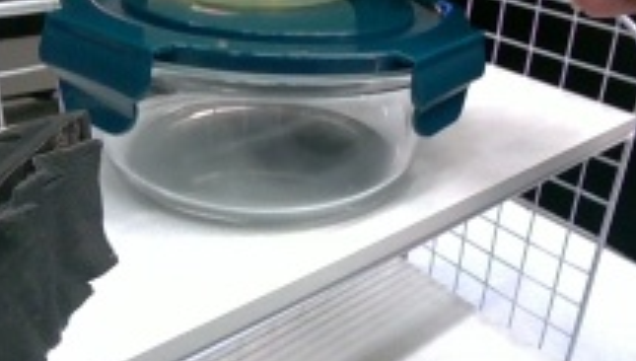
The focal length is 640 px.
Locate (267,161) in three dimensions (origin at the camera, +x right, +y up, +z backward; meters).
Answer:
(-0.015, 0.006, -0.202)

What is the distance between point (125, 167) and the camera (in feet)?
0.727

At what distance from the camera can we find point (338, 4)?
0.764 ft

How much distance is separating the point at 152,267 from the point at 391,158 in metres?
0.086

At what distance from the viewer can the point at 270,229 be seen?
225 millimetres

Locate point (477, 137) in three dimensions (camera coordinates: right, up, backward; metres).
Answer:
(0.077, 0.021, -0.307)

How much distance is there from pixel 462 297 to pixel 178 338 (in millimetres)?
361

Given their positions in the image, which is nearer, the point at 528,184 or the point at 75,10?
the point at 75,10

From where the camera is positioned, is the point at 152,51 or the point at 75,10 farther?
the point at 75,10

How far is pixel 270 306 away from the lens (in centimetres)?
20.0

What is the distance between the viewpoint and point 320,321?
46.0cm

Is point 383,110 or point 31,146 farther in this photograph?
point 383,110

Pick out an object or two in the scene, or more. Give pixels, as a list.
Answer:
- glass bowl (255, 152)

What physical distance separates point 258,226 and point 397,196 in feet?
0.192

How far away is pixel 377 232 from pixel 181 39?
0.313ft

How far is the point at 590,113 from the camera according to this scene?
344 mm

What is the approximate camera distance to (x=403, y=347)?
442mm

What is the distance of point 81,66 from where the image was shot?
0.628 feet
